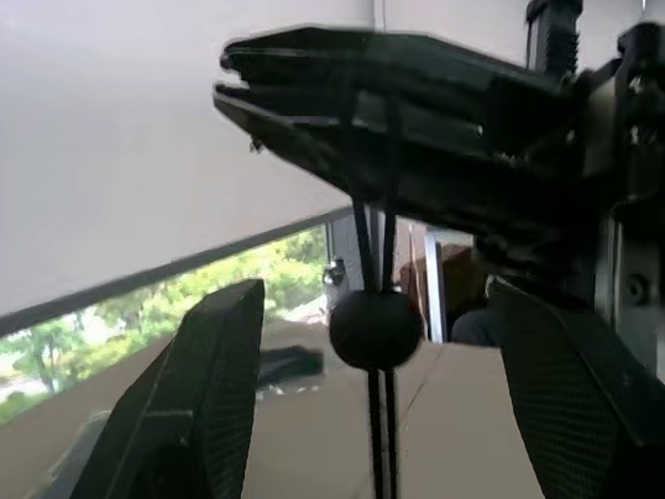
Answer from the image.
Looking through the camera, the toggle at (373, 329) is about 11 cm away.
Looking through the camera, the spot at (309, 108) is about 9 cm away.
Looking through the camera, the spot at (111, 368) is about 55 cm away.
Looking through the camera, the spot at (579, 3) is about 14 cm away.
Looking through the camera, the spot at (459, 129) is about 10 cm away.
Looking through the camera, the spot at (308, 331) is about 64 cm away.
